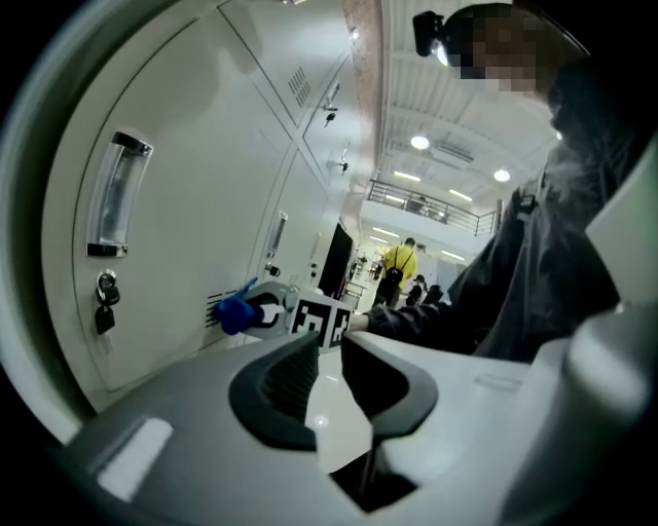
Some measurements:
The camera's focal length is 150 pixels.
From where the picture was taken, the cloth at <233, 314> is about twenty-two centimetres away.
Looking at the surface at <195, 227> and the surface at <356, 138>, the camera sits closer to the surface at <195, 227>.
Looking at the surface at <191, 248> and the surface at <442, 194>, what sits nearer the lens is the surface at <191, 248>.
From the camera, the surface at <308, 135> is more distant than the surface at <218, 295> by eight centimetres.
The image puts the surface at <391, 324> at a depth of twenty-eight centimetres.
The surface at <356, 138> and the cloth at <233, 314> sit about eighty-five centimetres from each other.
